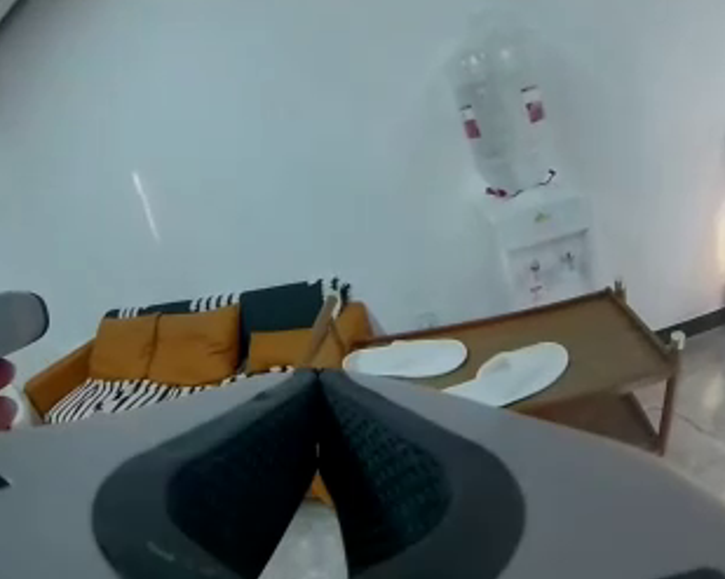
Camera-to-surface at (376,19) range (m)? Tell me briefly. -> Close to 1.030 m.
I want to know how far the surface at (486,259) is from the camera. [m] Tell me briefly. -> It's 1.342 m away.
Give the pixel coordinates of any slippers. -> (407,359)
